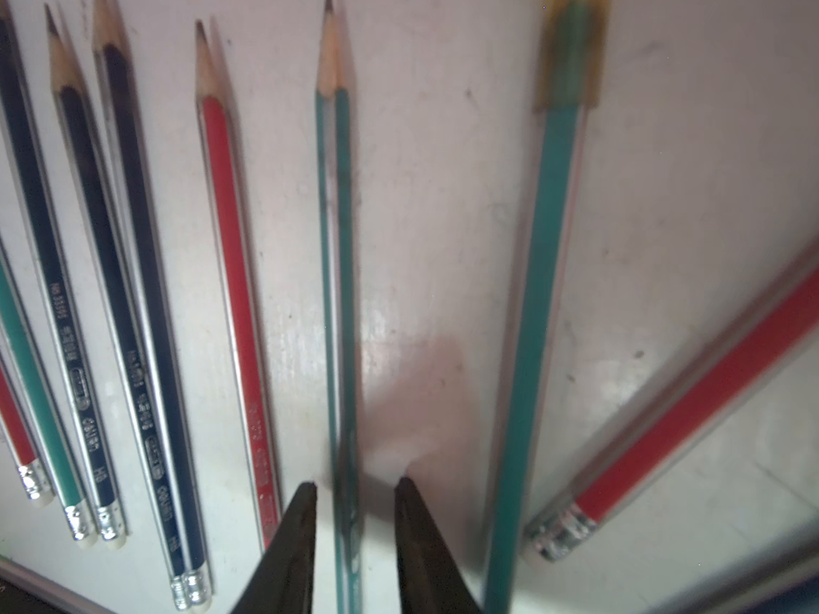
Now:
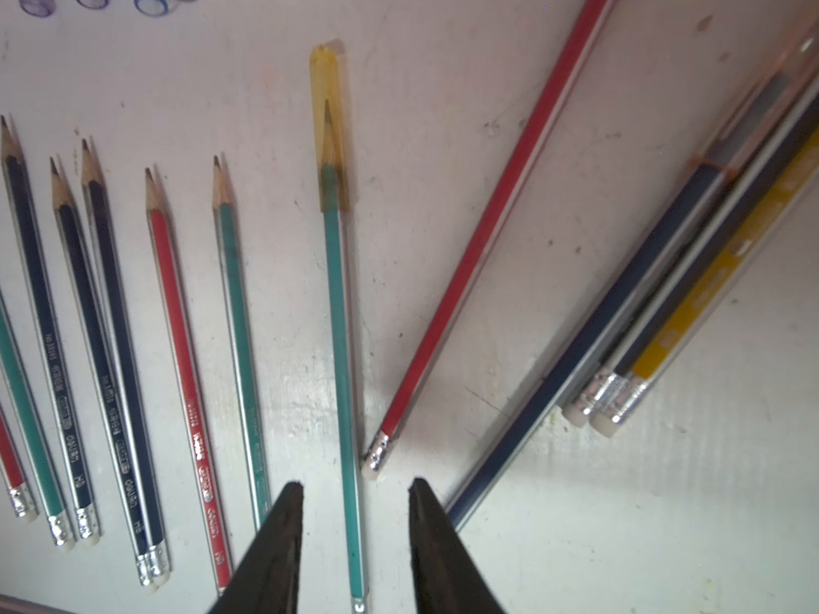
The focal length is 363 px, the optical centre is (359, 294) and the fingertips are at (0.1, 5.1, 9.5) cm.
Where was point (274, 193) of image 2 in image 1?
[428, 73]
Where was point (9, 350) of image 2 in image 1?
[8, 298]
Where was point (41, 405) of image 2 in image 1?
[52, 374]
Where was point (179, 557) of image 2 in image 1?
[224, 582]
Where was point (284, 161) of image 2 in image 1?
[458, 7]
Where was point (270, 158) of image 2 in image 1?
[428, 2]
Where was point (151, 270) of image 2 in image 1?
[201, 200]
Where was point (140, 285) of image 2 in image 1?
[183, 223]
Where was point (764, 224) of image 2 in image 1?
out of view
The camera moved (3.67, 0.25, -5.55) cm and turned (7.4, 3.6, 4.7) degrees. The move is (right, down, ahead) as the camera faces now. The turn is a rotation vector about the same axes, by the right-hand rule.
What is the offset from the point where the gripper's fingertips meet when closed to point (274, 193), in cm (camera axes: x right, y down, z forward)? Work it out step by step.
Match in image 1: (428, 73)
Lens distortion: small
With the camera's turn undone = (428, 73) rotated by (-7.4, -3.6, -4.7) degrees = (386, 131)
Parallax in x = 386 - 274 = 112 px
Pixels from centre = 386 - 359 = 27 px
Depth = (focal length · move right - pixels from centre · move ahead) / parallax = (363 · 3.67 - 27 · (-5.55)) / 112 = (1332.21 - (-149.85)) / 112 = 1482.06 / 112 = 13.2 cm
Right of the camera ≈ -3.1 cm
Down from the camera ≈ -3.4 cm
Offset = (right, down, depth) - fingertips = (-3.1, -3.4, 13.2) - (0.1, 5.1, 9.5) = (-3.2, -8.5, 3.7) cm
Between the fingers? no
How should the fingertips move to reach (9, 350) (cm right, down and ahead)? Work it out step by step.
Match in image 1: (8, 298)
Lens distortion: small
With the camera's turn undone = (8, 298) rotated by (-7.4, -3.6, -4.7) degrees = (-42, 379)
Parallax in x = -42 - 9 = -51 px
Pixels from centre = -42 - 359 = -401 px
Depth = (focal length · move right - pixels from centre · move ahead) / parallax = (363 · 3.67 - (-401) · (-5.55)) / (-51) = (1332.21 - 2225.55) / (-51) = -893.34 / (-51) = 17.5 cm
Right of the camera = (x - centre x) · depth / focal length = (9 - 359) · 17.5 / 363 = -16.9 cm
Down from the camera = (y - centre y) · depth / focal length = (350 - 294) · 17.5 / 363 = 2.7 cm
Offset = (right, down, depth) - fingertips = (-16.9, 2.7, 17.5) - (0.1, 5.1, 9.5) = (-17.0, -2.4, 8.0) cm
Between the fingers? no
